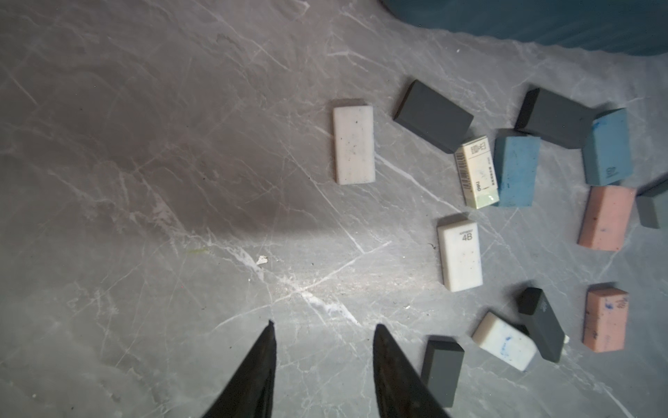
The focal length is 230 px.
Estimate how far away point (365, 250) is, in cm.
16.5
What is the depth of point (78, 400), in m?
0.17
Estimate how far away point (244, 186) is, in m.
0.15
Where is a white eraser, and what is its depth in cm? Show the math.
Location: (353, 145)
Edge pixels: (333, 145), (374, 143)
Span in pixels = √((374 − 333)² + (145 − 143)²) = 41 px
Real span ≈ 2.5 cm
Distance = focal length × real span ÷ span in pixels = 230 × 2.5 ÷ 41 = 14.0 cm
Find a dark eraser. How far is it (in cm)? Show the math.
Location: (441, 368)
Edge pixels: (422, 366), (459, 375)
Span in pixels = √((459 − 422)² + (375 − 366)²) = 38 px
Real span ≈ 2.7 cm
Distance = focal length × real span ÷ span in pixels = 230 × 2.7 ÷ 38 = 16.3 cm
